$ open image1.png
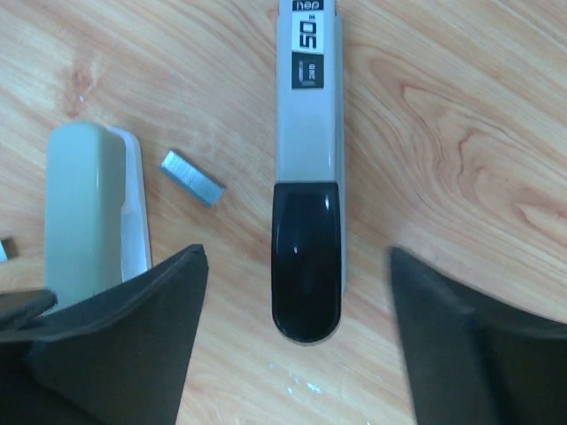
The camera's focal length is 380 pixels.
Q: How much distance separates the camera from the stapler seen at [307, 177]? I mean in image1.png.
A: 15.1 cm
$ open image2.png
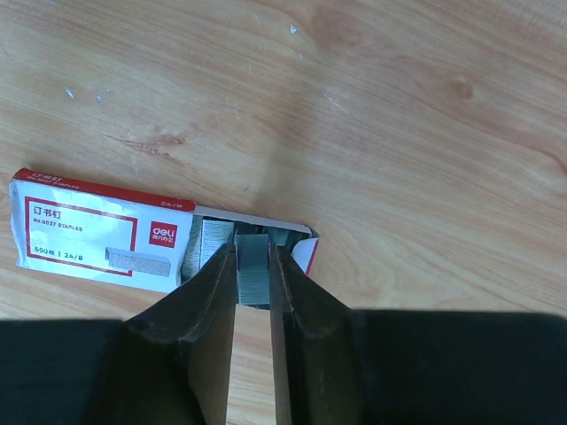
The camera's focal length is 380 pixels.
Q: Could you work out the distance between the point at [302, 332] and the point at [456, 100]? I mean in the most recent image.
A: 11.4 cm
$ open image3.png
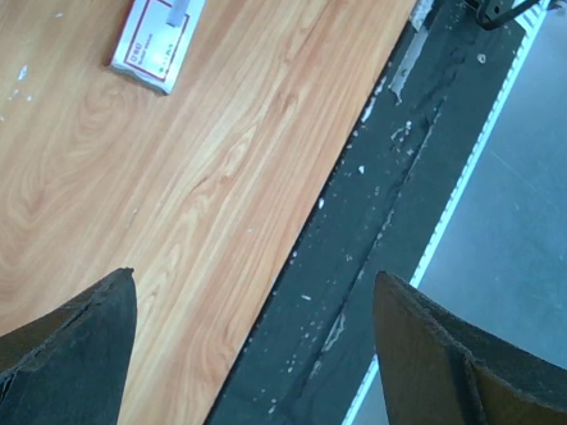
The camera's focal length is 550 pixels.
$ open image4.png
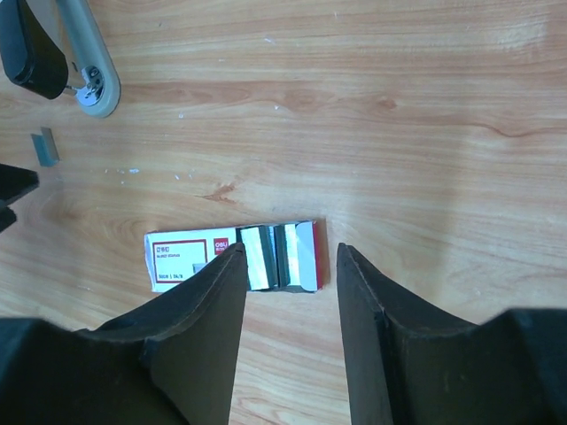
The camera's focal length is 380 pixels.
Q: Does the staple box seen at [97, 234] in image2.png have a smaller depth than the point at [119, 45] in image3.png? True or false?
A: True
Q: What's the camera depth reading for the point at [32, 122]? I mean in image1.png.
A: 21.4 cm
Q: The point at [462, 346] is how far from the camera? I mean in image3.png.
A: 9.3 cm
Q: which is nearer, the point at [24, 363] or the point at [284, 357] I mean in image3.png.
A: The point at [24, 363]
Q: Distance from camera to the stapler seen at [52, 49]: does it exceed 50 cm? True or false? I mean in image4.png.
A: False
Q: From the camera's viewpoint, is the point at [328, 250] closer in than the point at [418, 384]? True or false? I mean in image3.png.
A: False
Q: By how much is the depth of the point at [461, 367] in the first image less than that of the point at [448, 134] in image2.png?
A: 6.7 cm
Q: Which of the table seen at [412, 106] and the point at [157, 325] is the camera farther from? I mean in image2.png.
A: The table seen at [412, 106]
